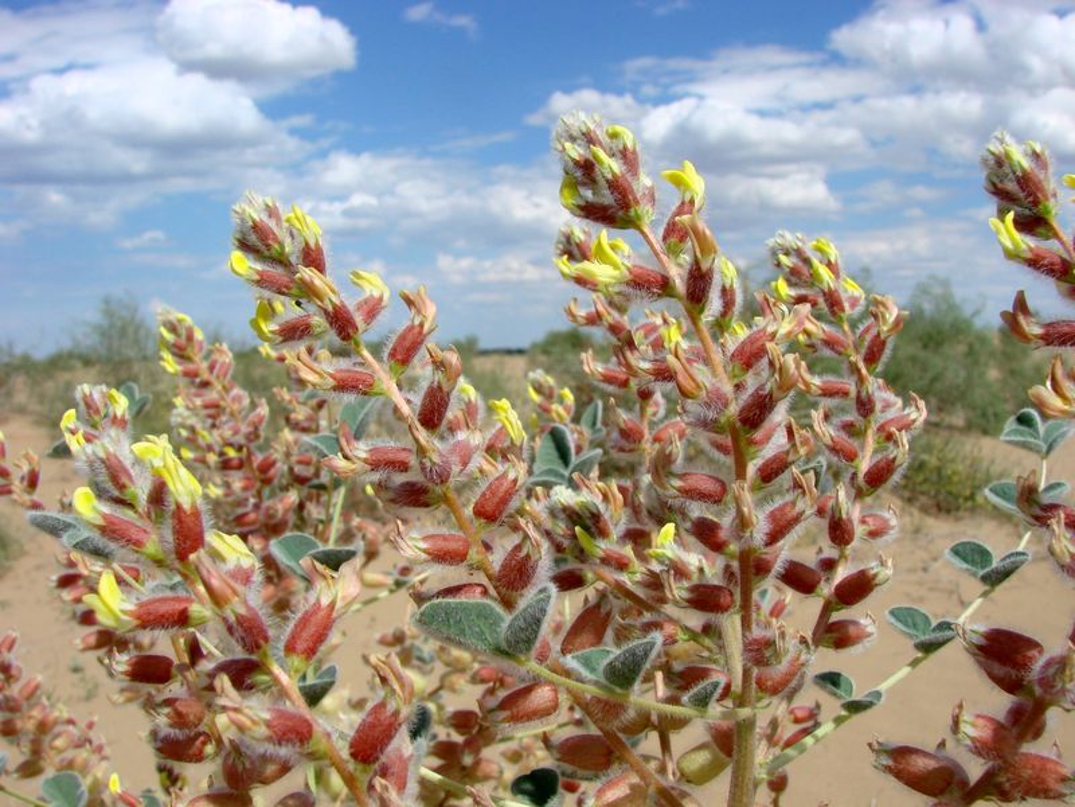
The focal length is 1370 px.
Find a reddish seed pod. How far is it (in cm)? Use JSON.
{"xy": [921, 768], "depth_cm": 21.9}
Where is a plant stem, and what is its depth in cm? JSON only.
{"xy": [882, 689], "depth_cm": 26.0}
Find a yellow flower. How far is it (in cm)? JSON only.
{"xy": [168, 468], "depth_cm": 18.9}
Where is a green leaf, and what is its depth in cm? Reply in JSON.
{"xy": [464, 623], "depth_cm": 18.6}
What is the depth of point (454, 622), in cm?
18.5
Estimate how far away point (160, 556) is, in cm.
18.8
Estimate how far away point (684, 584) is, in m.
0.215
